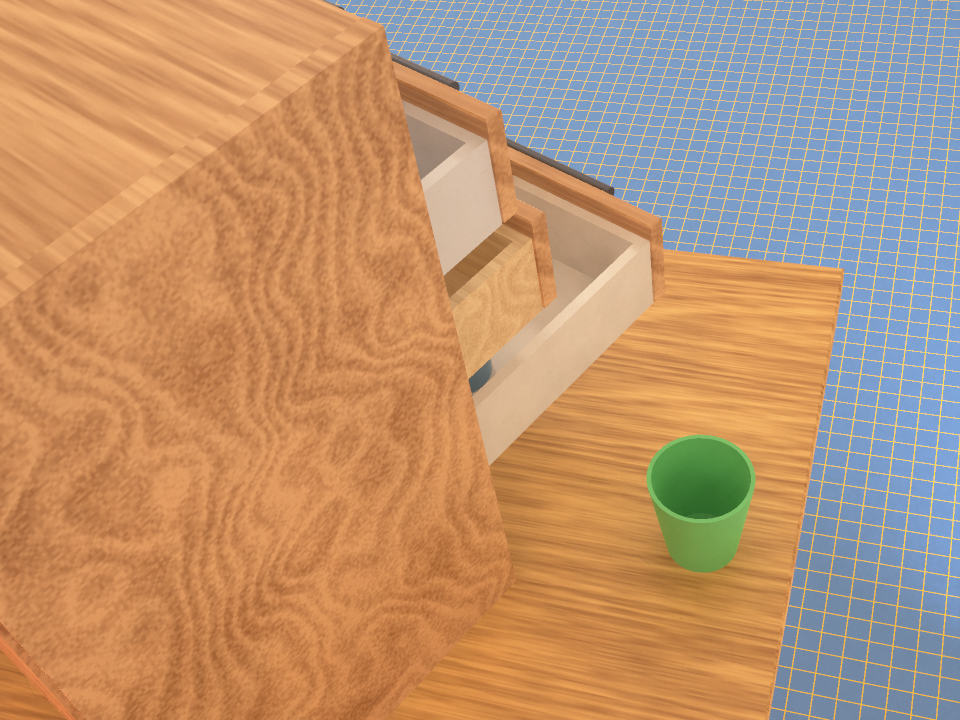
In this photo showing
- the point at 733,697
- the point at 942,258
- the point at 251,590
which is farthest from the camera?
the point at 942,258

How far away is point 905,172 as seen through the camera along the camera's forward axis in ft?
6.998

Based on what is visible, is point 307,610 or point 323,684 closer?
point 307,610

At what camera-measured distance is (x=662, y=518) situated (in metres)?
0.830

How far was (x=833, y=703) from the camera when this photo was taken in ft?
5.069

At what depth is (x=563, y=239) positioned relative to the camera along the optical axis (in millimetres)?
916

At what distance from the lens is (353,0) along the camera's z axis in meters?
2.729

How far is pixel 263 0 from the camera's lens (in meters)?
0.568

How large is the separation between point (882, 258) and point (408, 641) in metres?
1.433

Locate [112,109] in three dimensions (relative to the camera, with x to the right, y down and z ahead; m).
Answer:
(-0.156, -0.106, 0.529)

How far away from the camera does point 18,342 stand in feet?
1.543

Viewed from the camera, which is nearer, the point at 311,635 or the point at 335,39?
the point at 335,39

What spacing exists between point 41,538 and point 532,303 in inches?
13.83

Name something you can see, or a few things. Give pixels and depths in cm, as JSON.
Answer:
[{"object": "cup", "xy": [701, 493], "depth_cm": 88.4}]

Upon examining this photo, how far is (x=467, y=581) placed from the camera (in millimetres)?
833

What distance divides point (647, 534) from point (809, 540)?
0.873 metres

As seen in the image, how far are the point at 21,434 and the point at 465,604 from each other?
41.7 cm

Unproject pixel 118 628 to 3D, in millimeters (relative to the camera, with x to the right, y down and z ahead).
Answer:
(-170, 126, 587)
